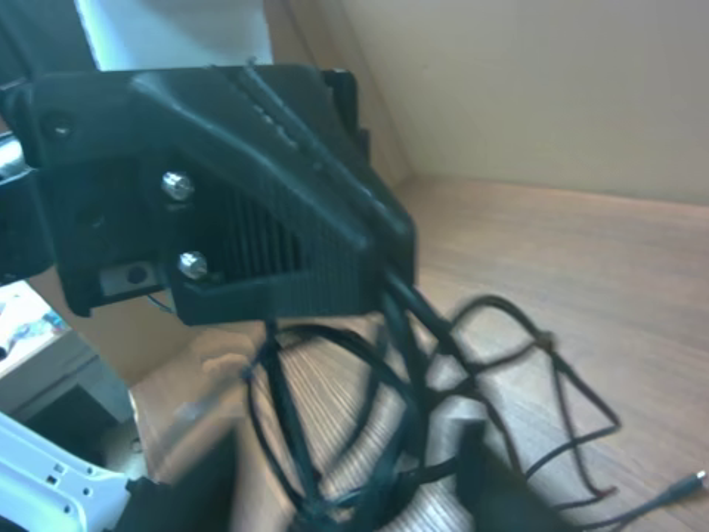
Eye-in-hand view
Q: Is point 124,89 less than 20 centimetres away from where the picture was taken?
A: Yes
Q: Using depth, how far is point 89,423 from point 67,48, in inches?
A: 98.2 inches
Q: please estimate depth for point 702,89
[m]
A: 0.567 metres
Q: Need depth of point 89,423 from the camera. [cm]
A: 223.7 centimetres
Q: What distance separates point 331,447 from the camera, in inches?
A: 23.4 inches
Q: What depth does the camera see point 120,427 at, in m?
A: 2.310 metres
